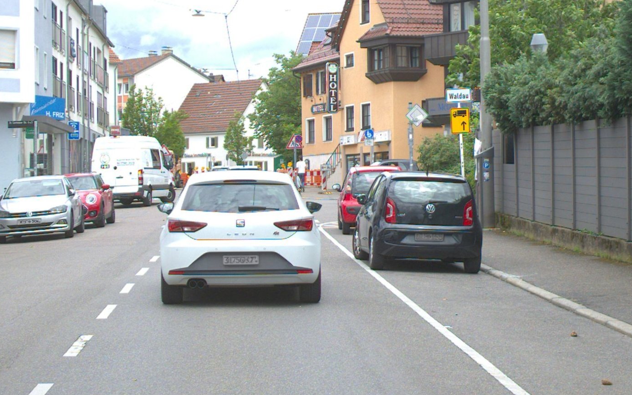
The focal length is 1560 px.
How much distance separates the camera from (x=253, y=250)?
15779mm

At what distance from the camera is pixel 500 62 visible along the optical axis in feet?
111

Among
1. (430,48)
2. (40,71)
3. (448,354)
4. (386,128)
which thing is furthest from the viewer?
(430,48)

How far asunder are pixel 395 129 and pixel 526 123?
4609 centimetres

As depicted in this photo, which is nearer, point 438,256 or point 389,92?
point 438,256

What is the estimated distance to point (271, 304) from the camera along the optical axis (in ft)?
55.9

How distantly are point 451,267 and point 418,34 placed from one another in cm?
5254

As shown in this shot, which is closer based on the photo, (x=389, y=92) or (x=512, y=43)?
(x=512, y=43)

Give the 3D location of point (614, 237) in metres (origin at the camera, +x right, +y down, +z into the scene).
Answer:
(4.63, 0.62, 24.18)

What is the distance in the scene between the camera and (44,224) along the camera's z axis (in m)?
34.3

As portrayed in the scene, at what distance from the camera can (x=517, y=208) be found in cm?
3327

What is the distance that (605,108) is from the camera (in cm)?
2390

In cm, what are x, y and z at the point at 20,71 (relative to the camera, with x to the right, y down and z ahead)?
(-1082, -460, 5704)

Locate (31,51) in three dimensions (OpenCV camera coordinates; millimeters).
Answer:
(-10503, -5344, 57500)

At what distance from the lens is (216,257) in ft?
51.8

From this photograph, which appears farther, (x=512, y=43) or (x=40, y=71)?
(x=40, y=71)

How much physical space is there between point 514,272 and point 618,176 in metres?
3.04

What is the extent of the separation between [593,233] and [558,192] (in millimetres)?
3210

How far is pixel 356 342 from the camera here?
13513 mm

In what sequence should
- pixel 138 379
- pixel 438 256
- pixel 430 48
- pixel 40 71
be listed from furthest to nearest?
1. pixel 430 48
2. pixel 40 71
3. pixel 438 256
4. pixel 138 379

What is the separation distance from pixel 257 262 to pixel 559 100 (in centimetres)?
1264

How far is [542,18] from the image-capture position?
38.9 meters

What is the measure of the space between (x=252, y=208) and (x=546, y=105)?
1298cm
